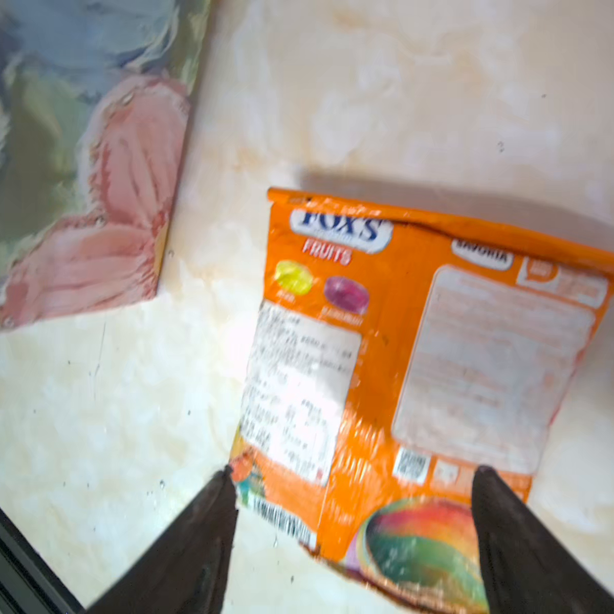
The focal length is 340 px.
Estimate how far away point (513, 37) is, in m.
0.13
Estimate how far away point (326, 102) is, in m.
0.15
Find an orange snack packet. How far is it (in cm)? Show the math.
Pixel: (432, 318)
Edge pixels: (377, 586), (457, 216)
Apparent size = sqrt((457 - 377)^2 + (586 - 216)^2) = 379 px
Physical size: about 14.0 cm
Distance = focal length * physical size / apparent size = 340 * 14.0 / 379 = 12.6 cm
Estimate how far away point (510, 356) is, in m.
0.12
